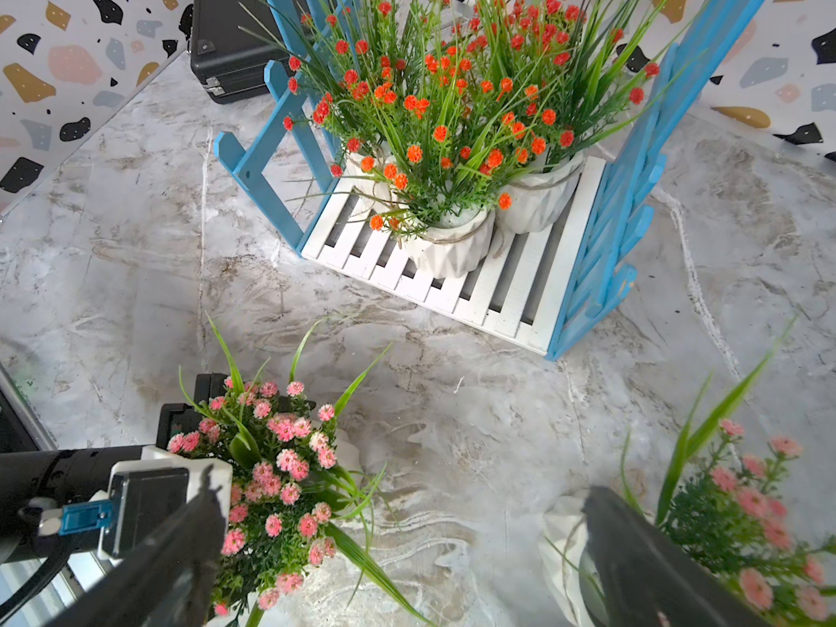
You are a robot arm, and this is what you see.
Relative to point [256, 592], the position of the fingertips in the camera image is higher.
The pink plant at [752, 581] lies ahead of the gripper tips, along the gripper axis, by 2 cm.
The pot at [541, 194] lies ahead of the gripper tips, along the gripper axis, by 27 cm.
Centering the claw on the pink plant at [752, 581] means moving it 13 cm right and 6 cm down.
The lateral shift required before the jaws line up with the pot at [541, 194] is 12 cm right.
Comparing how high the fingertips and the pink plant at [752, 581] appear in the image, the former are higher.
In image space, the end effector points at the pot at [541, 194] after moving up.
